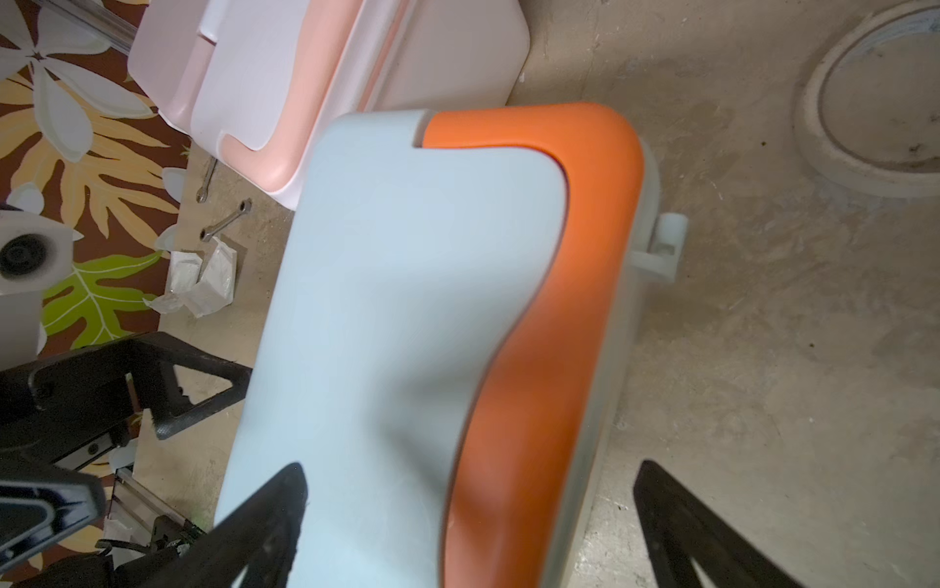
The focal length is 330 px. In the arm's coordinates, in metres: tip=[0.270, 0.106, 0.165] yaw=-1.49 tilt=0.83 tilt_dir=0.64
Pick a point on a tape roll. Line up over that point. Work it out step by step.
Tape roll: at (837, 162)
Spot straight below the gripper: (480, 475)
Offset right in the picture: about 0.140 m
Offset up in the picture: about 0.130 m
Picture right, in the arm's axes = (cos(yaw), sin(yaw)) = (cos(-1.49), sin(-1.49)) = (0.081, -0.997)
Picture up, in the arm's axes = (-sin(yaw), cos(yaw)) = (0.997, 0.081)
Move = offset right * picture right + offset up * picture up = 0.140 * (0.081, -0.997) + 0.130 * (0.997, 0.081) = (0.141, -0.129) m
Target = tip + move = (0.270, 0.106) + (0.141, -0.129) = (0.411, -0.023) m
Length of the move = sqrt(0.141^2 + (-0.129)^2) = 0.191 m
Already lined up (within 0.02 m)? 0.191 >= 0.02, so no
